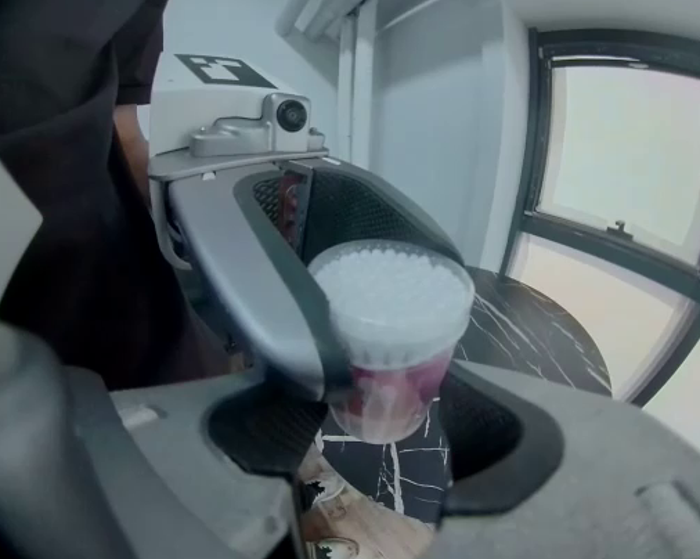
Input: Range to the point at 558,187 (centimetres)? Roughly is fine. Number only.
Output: 59
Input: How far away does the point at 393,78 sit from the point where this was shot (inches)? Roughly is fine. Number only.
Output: 32
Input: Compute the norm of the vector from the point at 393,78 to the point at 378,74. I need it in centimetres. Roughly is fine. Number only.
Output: 12
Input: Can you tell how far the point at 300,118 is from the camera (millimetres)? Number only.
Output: 115
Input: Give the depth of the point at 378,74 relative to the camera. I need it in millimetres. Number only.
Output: 847
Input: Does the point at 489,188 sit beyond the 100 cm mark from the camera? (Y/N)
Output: N
